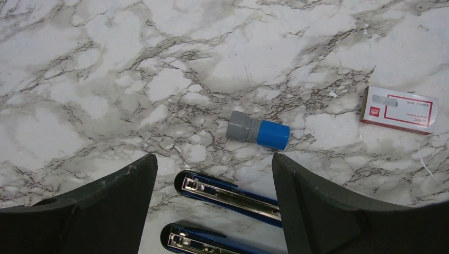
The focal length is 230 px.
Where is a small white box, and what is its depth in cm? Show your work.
Location: (400, 110)
Edge pixels: (395, 128), (402, 92)
Size in pixels = sqrt((402 - 395)**2 + (128 - 92)**2) = 37 px
Real size ~ 4.0 cm
Depth = focal length * real size / size in pixels = 230 * 4.0 / 37 = 24.9 cm
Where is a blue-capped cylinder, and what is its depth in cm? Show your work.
Location: (266, 132)
Edge pixels: (228, 123), (288, 138)
Size in pixels = sqrt((288 - 228)**2 + (138 - 123)**2) = 62 px
Real size ~ 6.4 cm
Depth = focal length * real size / size in pixels = 230 * 6.4 / 62 = 23.7 cm
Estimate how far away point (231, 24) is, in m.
0.295
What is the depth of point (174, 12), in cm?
31.0
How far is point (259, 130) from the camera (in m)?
0.240
